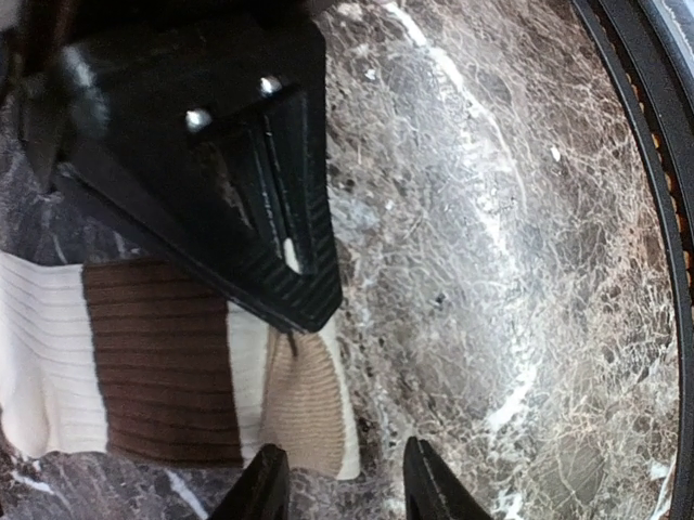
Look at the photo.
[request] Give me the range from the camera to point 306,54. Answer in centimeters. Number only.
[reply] 8.0
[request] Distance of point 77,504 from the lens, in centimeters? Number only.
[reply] 12.5
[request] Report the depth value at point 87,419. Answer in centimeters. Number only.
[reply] 12.4
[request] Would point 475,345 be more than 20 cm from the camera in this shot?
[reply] No
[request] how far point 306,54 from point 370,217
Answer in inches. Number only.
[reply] 2.2
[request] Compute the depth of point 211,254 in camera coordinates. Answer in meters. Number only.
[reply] 0.075
